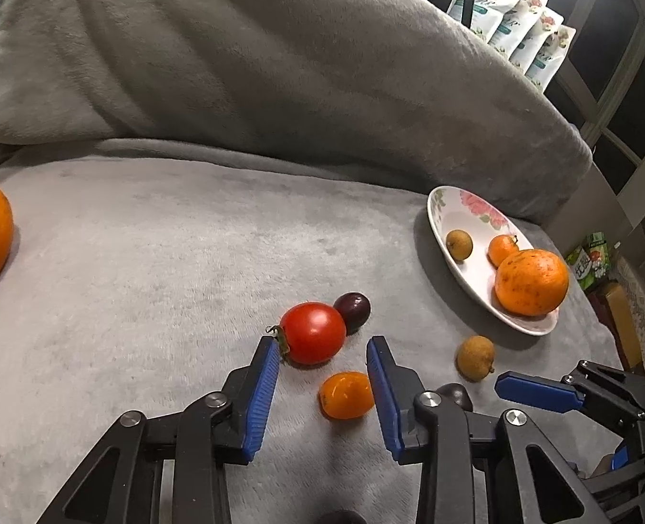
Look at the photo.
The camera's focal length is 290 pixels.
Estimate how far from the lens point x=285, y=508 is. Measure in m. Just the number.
0.093
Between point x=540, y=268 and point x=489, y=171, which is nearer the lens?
point x=540, y=268
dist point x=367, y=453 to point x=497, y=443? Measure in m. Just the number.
0.082
